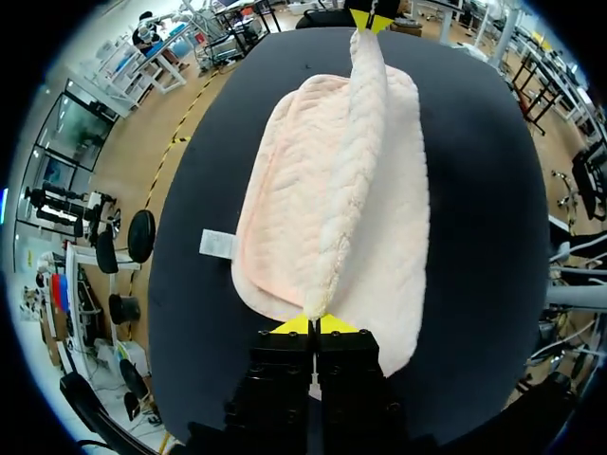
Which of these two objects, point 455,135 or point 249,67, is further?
point 249,67

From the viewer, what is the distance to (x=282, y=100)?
0.25 m

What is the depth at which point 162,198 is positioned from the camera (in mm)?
1254

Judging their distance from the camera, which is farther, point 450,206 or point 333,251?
point 450,206

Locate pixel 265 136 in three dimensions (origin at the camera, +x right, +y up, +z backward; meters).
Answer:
(-0.063, 0.132, -0.244)

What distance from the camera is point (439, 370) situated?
0.16m

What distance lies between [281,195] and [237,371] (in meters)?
0.23

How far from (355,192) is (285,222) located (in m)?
0.11

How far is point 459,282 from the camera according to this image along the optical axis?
180 mm

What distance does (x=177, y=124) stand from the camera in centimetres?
140.2

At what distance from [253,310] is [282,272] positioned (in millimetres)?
64

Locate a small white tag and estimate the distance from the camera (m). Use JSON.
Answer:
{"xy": [215, 245], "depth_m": 0.225}

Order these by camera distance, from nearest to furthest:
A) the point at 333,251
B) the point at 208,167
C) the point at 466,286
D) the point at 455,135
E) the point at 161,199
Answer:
the point at 333,251, the point at 466,286, the point at 455,135, the point at 208,167, the point at 161,199

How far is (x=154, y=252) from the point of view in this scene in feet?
0.89

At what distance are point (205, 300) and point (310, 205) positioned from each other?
7.38 inches

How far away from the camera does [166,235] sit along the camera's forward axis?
269 millimetres

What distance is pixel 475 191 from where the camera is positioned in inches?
7.55

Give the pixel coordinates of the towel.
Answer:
(332, 209)

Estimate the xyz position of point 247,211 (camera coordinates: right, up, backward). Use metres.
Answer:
(-0.075, 0.027, -0.225)
